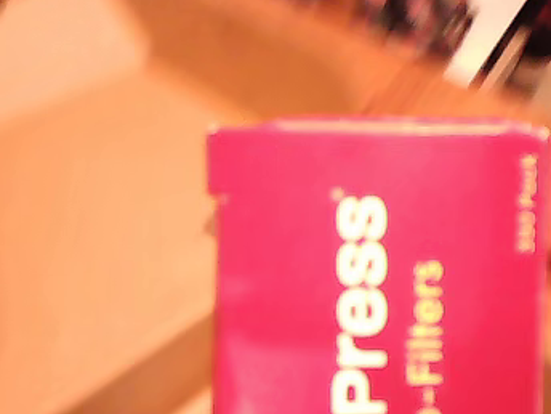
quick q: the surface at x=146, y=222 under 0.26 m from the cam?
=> no
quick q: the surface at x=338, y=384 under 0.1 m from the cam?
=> yes
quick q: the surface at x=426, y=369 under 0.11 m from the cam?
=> yes
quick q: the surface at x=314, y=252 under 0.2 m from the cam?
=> yes
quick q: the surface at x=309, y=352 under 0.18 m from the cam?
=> yes
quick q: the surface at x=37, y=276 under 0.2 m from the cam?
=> no
